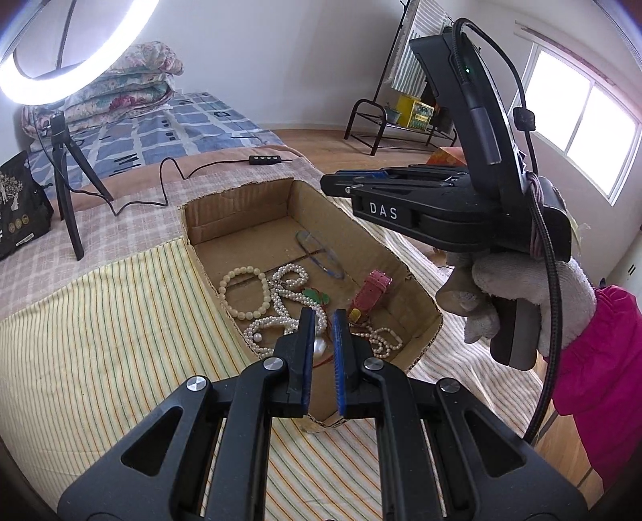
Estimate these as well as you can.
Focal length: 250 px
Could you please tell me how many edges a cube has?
A cube has twelve edges.
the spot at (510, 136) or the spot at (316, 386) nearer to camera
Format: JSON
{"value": "spot at (510, 136)"}
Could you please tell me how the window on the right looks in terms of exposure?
The window is very bright and looks overexposed.
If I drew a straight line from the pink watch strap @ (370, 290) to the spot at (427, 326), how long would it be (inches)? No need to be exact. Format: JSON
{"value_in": 3}
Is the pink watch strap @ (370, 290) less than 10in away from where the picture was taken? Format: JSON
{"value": true}
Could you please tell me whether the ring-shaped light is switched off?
No, the ring-shaped light is glowing.
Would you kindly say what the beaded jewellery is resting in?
In a cardboard box
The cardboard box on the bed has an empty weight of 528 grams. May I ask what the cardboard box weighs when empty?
528 grams
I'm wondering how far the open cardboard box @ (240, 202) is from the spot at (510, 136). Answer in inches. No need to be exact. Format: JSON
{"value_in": 11}
